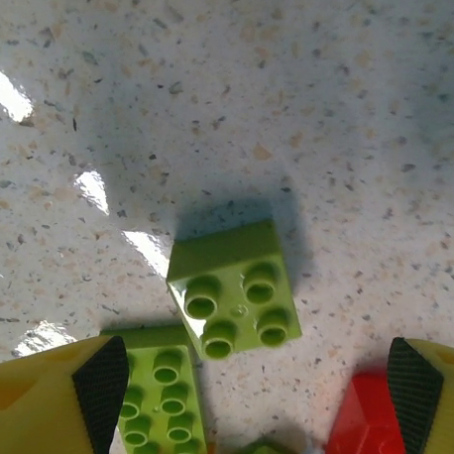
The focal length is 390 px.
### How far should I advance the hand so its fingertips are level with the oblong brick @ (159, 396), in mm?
23 mm.

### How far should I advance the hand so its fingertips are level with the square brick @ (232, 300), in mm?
15 mm.

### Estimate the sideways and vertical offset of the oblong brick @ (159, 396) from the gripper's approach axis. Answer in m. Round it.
0.03 m to the left; 0.04 m down.

